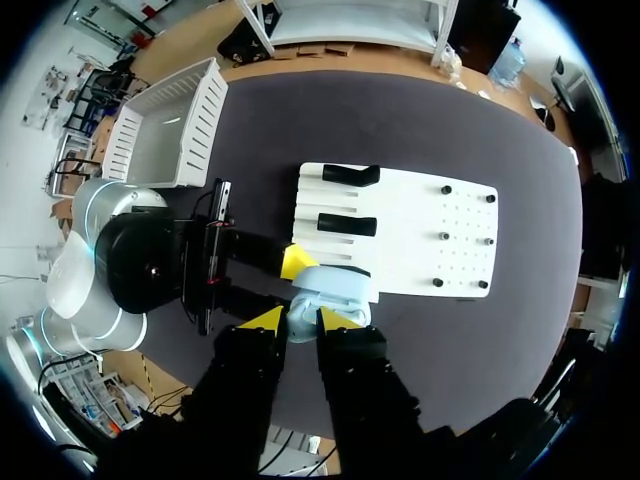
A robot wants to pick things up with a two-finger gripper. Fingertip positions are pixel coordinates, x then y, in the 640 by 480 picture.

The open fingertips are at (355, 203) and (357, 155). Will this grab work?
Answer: Yes

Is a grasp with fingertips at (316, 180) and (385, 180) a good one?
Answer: Yes

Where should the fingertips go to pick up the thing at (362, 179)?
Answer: [[349, 194], [352, 162]]

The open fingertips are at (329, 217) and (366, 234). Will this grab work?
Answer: No

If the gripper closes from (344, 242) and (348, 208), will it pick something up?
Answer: Yes

